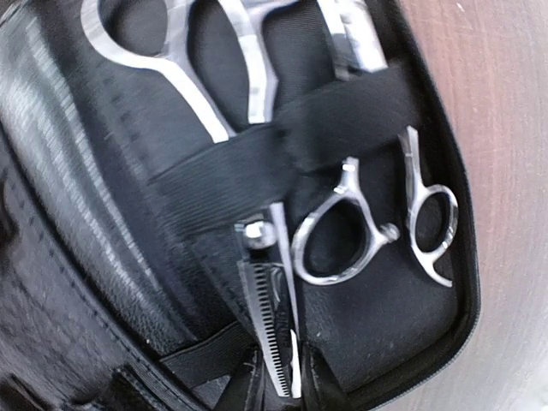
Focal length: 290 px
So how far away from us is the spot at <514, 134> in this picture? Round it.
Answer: 4 inches
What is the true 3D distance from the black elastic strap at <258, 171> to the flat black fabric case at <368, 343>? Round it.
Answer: 3 inches
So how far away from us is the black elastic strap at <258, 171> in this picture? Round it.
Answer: 3 inches
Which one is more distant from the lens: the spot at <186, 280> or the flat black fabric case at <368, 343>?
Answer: the flat black fabric case at <368, 343>
